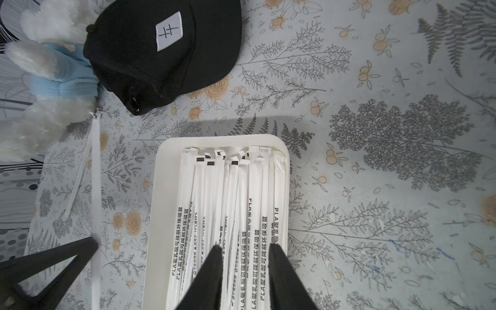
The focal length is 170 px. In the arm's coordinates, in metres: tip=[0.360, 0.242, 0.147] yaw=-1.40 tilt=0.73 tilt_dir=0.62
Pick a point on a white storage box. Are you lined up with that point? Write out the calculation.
White storage box: at (231, 143)
Spot straight below the gripper: (283, 220)
Offset right in the image ≈ -0.062 m
Offset up in the image ≈ 0.087 m
Image right, in the arm's axes = (cos(yaw), sin(yaw)) = (cos(-1.40), sin(-1.40)) = (0.170, -0.985)
Image up, in the arm's axes = (-sin(yaw), cos(yaw)) = (0.985, 0.170)
Move = offset right * image right + offset up * image up = -0.062 * (0.170, -0.985) + 0.087 * (0.985, 0.170) = (0.075, 0.076) m
Target = tip + move = (0.360, 0.242) + (0.075, 0.076) = (0.435, 0.318) m
Length of the move = sqrt(0.075^2 + 0.076^2) = 0.107 m
Lined up (within 0.02 m)? 0.107 >= 0.02, so no
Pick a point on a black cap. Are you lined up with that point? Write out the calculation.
Black cap: at (150, 67)
Spot straight below the gripper: (283, 220)
Offset right in the image ≈ -0.174 m
Offset up in the image ≈ 0.192 m
Image right, in the arm's axes = (cos(yaw), sin(yaw)) = (cos(-1.40), sin(-1.40)) = (0.170, -0.985)
Image up, in the arm's axes = (-sin(yaw), cos(yaw)) = (0.985, 0.170)
Move = offset right * image right + offset up * image up = -0.174 * (0.170, -0.985) + 0.192 * (0.985, 0.170) = (0.160, 0.204) m
Target = tip + move = (0.360, 0.242) + (0.160, 0.204) = (0.520, 0.446) m
Length of the move = sqrt(0.160^2 + 0.204^2) = 0.259 m
Lined up (within 0.02 m)? 0.259 >= 0.02, so no
